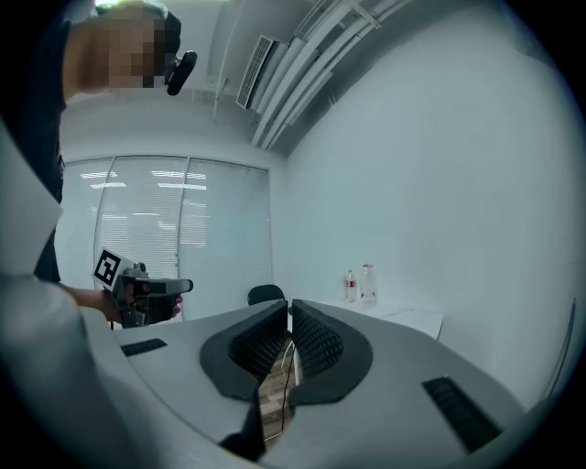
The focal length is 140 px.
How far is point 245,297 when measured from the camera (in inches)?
59.79

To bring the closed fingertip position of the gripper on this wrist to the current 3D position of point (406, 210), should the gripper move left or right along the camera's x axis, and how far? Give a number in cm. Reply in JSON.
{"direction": "right", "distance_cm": 70.4}

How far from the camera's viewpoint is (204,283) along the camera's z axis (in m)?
1.33

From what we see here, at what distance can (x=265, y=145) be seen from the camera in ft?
6.29

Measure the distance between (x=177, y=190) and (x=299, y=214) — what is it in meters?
1.55

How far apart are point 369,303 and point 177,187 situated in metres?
2.23

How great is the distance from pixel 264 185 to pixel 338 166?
3.613 ft

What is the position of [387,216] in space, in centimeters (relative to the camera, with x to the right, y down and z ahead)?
(63.0, -10.6, 81.2)

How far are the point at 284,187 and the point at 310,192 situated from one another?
0.64m

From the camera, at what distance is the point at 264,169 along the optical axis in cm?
193.3

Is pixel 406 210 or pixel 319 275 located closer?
pixel 406 210

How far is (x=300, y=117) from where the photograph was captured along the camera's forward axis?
5.933 feet

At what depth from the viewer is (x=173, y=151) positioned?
1.34m

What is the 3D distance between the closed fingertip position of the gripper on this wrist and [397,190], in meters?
0.99

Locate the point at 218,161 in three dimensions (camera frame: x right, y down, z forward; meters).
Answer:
(-1.011, -0.961, 1.623)

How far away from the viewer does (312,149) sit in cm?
155.0

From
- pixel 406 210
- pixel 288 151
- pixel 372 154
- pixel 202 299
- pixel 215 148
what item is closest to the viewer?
pixel 406 210

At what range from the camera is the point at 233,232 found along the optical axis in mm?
1589

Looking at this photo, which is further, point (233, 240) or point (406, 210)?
point (233, 240)

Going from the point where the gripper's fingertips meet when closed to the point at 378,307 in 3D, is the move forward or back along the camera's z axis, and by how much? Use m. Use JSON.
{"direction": "forward", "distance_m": 0.651}

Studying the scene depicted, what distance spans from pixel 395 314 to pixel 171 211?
2.20 metres

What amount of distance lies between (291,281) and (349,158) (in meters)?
1.60

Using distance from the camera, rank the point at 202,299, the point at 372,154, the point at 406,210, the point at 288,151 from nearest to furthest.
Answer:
1. the point at 406,210
2. the point at 372,154
3. the point at 202,299
4. the point at 288,151

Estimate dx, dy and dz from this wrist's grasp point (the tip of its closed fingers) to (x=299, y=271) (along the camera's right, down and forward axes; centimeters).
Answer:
(9.2, 43.3, 157.2)

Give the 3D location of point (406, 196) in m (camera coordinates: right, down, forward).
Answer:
(0.704, -0.223, 0.698)

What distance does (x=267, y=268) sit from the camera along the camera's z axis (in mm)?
1723
